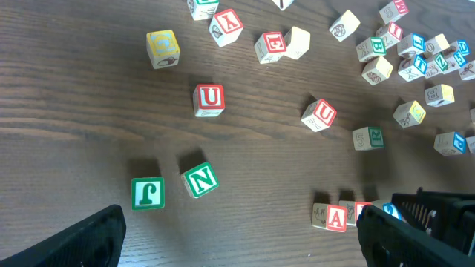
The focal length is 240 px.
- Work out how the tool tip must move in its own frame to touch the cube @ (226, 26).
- Left: 1.5 cm, then up: 6.1 cm, then forward: 26.2 cm
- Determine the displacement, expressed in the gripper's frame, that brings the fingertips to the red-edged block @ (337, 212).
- Right: 12.3 cm, then down: 14.8 cm, then forward: 15.6 cm
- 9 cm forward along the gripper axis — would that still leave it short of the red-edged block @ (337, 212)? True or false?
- True
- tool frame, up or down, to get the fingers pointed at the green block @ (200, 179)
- Down
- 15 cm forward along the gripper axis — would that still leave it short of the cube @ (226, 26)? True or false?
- True
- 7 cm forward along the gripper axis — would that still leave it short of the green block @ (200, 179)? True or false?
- True
